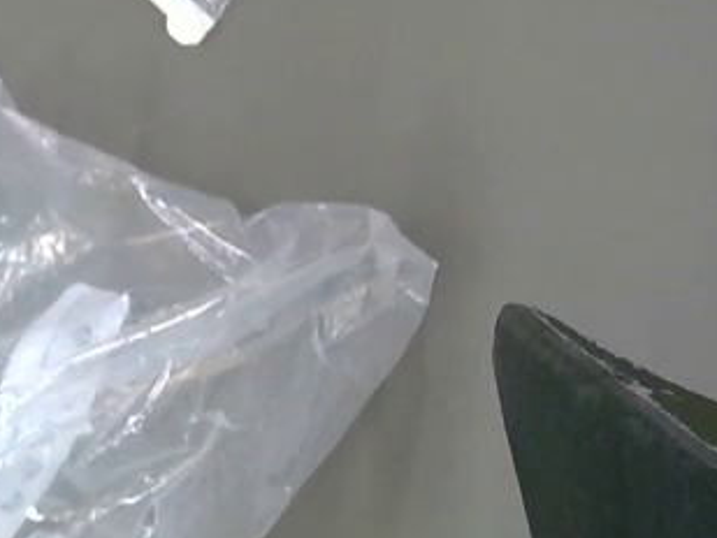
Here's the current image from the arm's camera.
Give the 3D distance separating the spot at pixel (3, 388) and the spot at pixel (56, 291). 0.047 m
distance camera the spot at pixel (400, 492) 0.357 m
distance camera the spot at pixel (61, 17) 0.424 m
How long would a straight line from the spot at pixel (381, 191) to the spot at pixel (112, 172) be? 0.122 m
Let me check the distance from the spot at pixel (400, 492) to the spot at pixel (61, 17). 0.270 m
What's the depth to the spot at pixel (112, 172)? 0.401 m
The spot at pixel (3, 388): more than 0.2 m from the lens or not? yes
